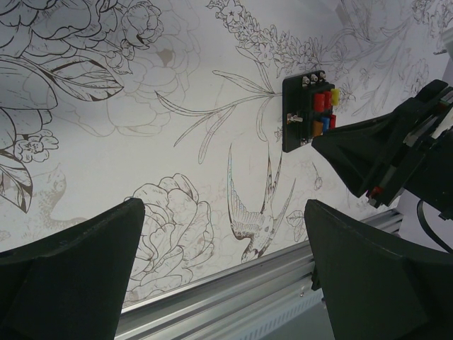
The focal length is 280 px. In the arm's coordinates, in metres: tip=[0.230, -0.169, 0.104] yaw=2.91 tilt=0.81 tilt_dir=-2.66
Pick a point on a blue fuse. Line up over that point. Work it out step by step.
Blue fuse: pixel (326, 120)
Spot straight below the gripper: (141, 156)
Error right in the picture ≈ 0.210 m
Error up in the picture ≈ 0.006 m
Picture right, in the arm's axes = (cos(yaw), sin(yaw)) = (cos(2.91), sin(2.91)) = (-0.973, 0.230)
Picture up, in the arm's axes = (-sin(yaw), cos(yaw)) = (-0.230, -0.973)
Move = error right * picture right + error up * picture up = 0.210 * (-0.973, 0.230) + 0.006 * (-0.230, -0.973) = (-0.206, 0.042) m
New position = tip + move = (0.230, -0.169) + (-0.206, 0.042) = (0.024, -0.127) m
Length of the move = sqrt((-0.206)^2 + 0.042^2) = 0.210 m
Lined up before the move (within 0.02 m)? 0.210 >= 0.02, so no
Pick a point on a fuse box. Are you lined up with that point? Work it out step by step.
Fuse box: pixel (310, 97)
Spot straight below the gripper: (141, 156)
Error right in the picture ≈ 0.193 m
Error up in the picture ≈ 0.033 m
Picture right, in the arm's axes = (cos(yaw), sin(yaw)) = (cos(2.91), sin(2.91)) = (-0.973, 0.230)
Picture up, in the arm's axes = (-sin(yaw), cos(yaw)) = (-0.230, -0.973)
Move = error right * picture right + error up * picture up = 0.193 * (-0.973, 0.230) + 0.033 * (-0.230, -0.973) = (-0.195, 0.012) m
New position = tip + move = (0.230, -0.169) + (-0.195, 0.012) = (0.035, -0.157) m
Length of the move = sqrt((-0.195)^2 + 0.012^2) = 0.195 m
Lined up (within 0.02 m)? 0.195 >= 0.02, so no
